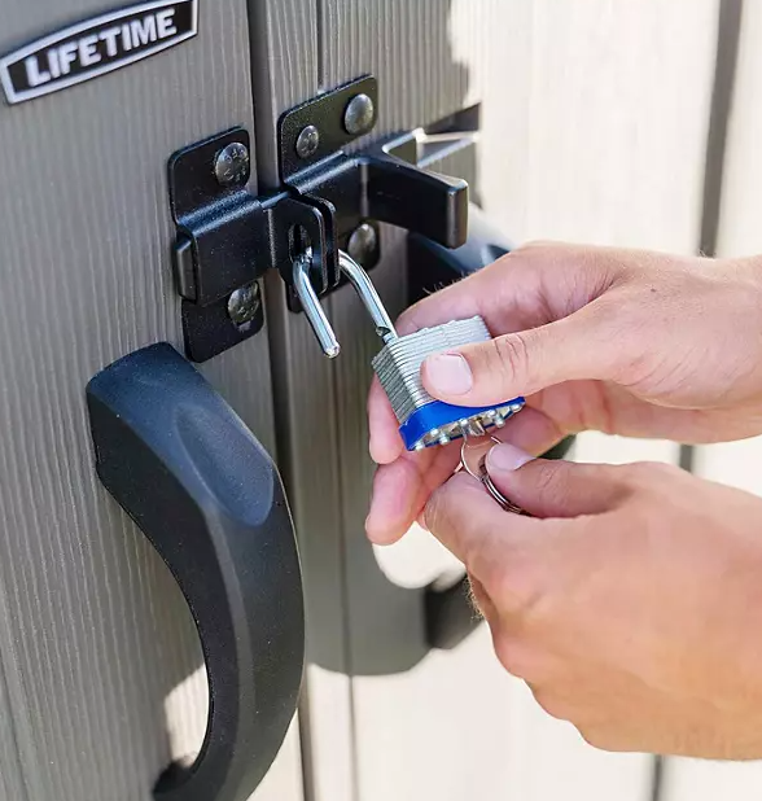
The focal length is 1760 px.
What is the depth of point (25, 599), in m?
0.588
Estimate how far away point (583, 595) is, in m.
0.676
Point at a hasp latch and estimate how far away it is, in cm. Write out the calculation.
Position in the image: (296, 214)
Edges: (176, 276), (417, 149)
Size in pixels = sqrt((417 - 176)^2 + (276 - 149)^2) = 272 px
True size: about 9.6 cm
Depth = focal length * true size / size in pixels = 1760 * 9.6 / 272 = 62.1 cm
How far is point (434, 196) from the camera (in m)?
0.657
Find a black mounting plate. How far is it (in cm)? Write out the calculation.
Position in the image: (213, 244)
Edges: (210, 138), (215, 353)
Size in pixels = sqrt((215 - 210)^2 + (353 - 138)^2) = 215 px
True size: about 7.4 cm
Depth = focal length * true size / size in pixels = 1760 * 7.4 / 215 = 60.6 cm
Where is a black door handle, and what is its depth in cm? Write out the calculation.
Position in the image: (423, 281)
Edges: (450, 647), (473, 204)
Size in pixels = sqrt((473 - 450)^2 + (647 - 204)^2) = 444 px
True size: about 18.3 cm
Depth = focal length * true size / size in pixels = 1760 * 18.3 / 444 = 72.5 cm
